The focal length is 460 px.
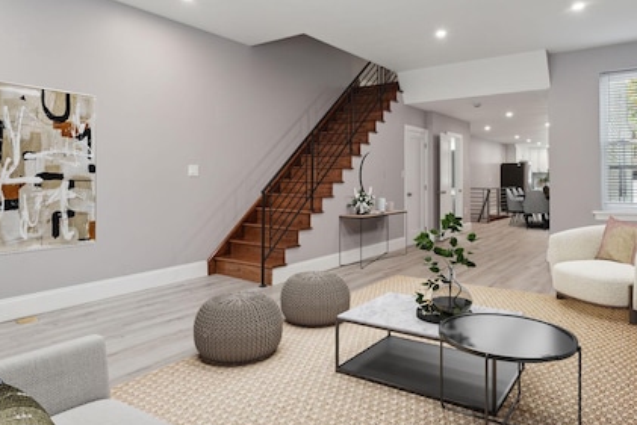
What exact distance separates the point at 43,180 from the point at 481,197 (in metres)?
12.5

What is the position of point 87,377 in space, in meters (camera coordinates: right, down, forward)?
(-0.86, 0.61, 1.82)

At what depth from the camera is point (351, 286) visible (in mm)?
5084

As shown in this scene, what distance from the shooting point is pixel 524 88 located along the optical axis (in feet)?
19.9

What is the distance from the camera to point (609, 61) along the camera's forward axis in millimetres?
5567

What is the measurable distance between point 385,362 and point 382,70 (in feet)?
21.6

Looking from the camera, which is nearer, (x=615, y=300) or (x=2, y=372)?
(x=2, y=372)

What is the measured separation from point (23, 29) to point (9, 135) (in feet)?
3.04

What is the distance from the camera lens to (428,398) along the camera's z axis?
8.24ft

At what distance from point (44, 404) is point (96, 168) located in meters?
3.27

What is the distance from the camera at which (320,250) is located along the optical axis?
5969 millimetres

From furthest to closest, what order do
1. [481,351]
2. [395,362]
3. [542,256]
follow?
[542,256]
[395,362]
[481,351]

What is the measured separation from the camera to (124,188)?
4.79m

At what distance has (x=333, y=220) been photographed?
6.20 meters

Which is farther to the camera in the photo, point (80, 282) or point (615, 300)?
point (80, 282)

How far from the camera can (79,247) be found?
4.49 m

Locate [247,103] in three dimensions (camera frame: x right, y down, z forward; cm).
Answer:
(-92, -146, 606)

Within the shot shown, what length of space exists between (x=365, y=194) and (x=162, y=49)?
10.3 ft

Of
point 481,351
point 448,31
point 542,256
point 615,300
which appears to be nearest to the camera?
point 481,351

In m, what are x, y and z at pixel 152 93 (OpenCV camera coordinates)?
(-1.76, -1.29, 4.97)

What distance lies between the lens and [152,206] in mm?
5043

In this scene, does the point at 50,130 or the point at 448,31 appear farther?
the point at 448,31

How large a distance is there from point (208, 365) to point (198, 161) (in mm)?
2993
